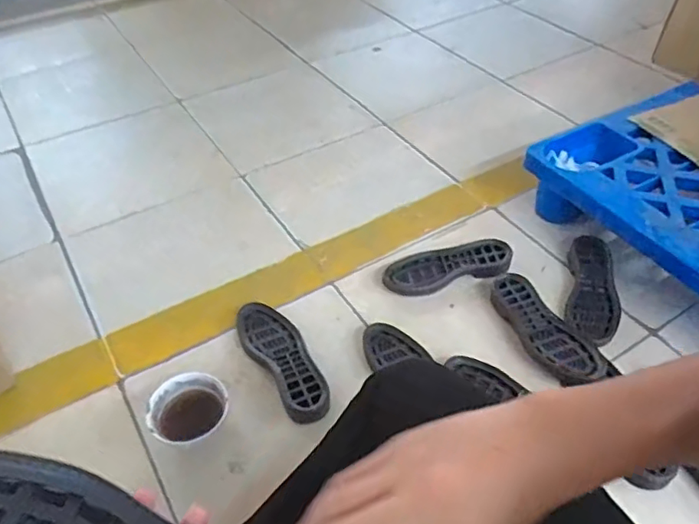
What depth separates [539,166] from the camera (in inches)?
43.50

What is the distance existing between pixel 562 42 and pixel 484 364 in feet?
4.26

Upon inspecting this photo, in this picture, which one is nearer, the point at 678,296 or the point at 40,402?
the point at 40,402

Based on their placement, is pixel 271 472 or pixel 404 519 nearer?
pixel 404 519

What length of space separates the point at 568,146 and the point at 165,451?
93.6 centimetres

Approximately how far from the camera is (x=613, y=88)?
151.7 centimetres

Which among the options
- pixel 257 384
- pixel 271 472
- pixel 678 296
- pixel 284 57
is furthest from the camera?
pixel 284 57

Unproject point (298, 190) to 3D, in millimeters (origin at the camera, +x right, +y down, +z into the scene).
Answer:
(-112, -158, 1240)

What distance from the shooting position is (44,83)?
1.56 metres

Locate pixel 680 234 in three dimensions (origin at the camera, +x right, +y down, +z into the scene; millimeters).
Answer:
(549, -45, 930)

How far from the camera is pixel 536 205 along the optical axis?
1.22 meters

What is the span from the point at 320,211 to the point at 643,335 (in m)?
0.67

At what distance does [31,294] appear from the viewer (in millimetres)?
1024

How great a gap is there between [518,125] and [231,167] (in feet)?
2.48

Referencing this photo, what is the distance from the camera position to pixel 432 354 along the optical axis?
924 millimetres

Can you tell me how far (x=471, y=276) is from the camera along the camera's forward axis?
1.06 meters

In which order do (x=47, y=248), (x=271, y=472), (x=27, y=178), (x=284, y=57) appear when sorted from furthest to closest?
(x=284, y=57) > (x=27, y=178) > (x=47, y=248) > (x=271, y=472)

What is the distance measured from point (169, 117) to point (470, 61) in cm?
90.4

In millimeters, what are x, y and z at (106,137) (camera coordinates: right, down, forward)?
(-605, -311, 1401)

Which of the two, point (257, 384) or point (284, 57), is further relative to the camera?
point (284, 57)

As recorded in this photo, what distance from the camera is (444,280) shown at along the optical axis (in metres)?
1.05

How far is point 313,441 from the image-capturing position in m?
0.83

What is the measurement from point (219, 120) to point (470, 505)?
1350 millimetres
